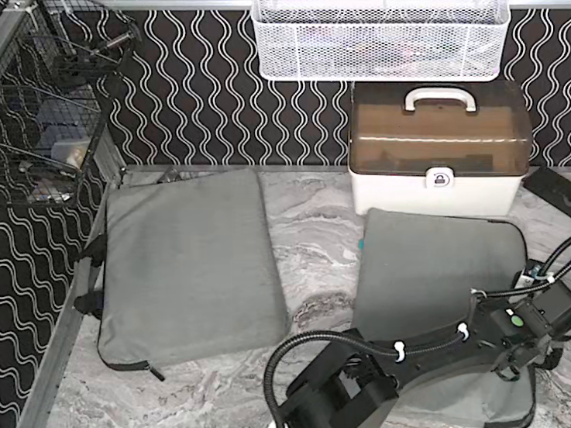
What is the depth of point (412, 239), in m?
1.060
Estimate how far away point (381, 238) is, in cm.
108.2
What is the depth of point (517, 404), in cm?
87.9
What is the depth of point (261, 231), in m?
1.110
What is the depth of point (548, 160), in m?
1.267
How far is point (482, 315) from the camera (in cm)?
70.7
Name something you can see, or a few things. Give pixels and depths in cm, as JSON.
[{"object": "black flat pouch", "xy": [565, 197], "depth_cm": 115.5}, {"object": "brown lid storage box", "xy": [431, 147], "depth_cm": 98.2}]
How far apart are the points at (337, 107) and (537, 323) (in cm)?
61.7
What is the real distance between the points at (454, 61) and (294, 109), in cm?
37.4
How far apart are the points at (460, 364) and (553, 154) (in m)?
0.731
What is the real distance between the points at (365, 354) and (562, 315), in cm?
29.0
